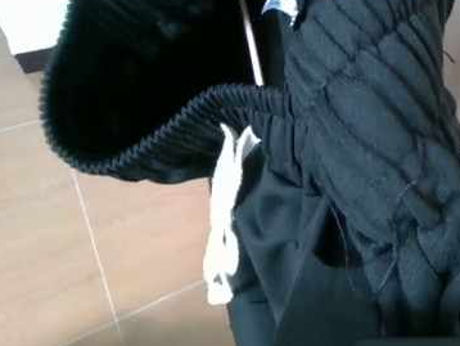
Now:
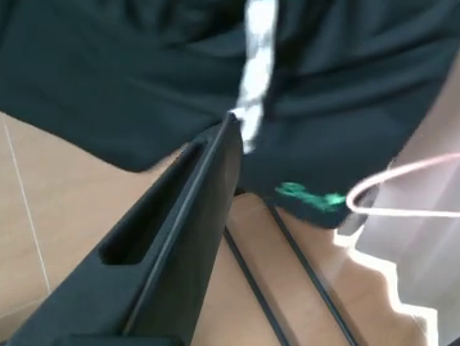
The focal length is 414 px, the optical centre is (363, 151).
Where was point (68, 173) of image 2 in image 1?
[127, 198]
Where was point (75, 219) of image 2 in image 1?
[135, 244]
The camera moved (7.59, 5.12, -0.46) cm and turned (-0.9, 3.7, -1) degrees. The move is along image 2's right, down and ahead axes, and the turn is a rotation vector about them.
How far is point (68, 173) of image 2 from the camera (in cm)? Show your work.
In image 1: (127, 198)
Lens distortion: too large to triangulate
Depth by eye ≈ 129.2 cm
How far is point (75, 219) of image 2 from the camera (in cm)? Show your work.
In image 1: (135, 244)
Lens distortion: too large to triangulate
Depth by eye ≈ 120.9 cm
